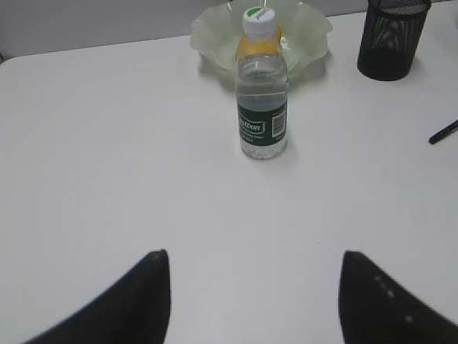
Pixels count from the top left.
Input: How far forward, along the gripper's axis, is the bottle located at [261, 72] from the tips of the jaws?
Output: About 0.305 m, forward only.
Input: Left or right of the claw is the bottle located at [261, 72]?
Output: From what I can see, right.
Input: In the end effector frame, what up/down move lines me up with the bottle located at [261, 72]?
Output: You need 0.029 m up.
